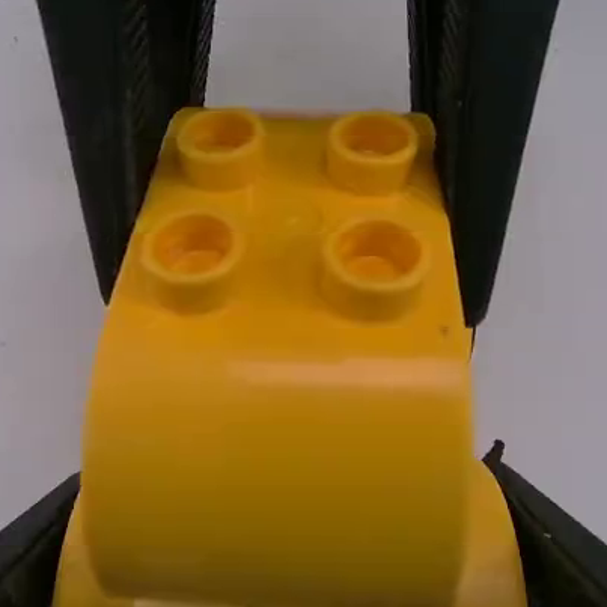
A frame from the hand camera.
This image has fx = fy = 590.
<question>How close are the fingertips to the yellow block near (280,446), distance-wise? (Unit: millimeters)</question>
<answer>50 mm</answer>
